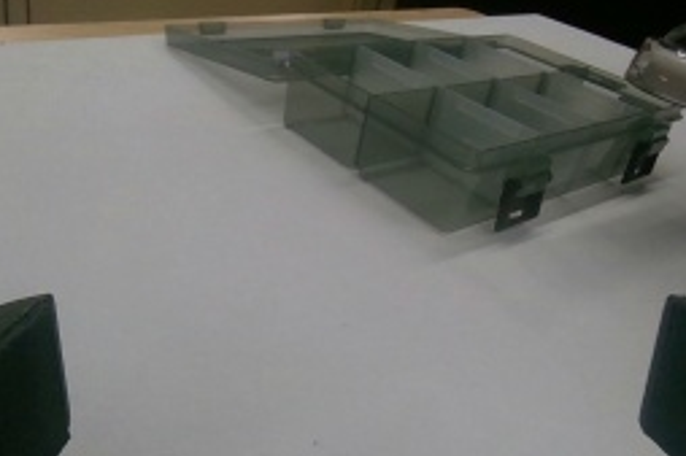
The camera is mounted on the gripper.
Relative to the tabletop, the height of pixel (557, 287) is zero centimetres.
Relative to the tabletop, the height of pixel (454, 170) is three centimetres.
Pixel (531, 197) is two centimetres above the tabletop.
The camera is thirteen centimetres above the tabletop.
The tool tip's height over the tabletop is six centimetres.
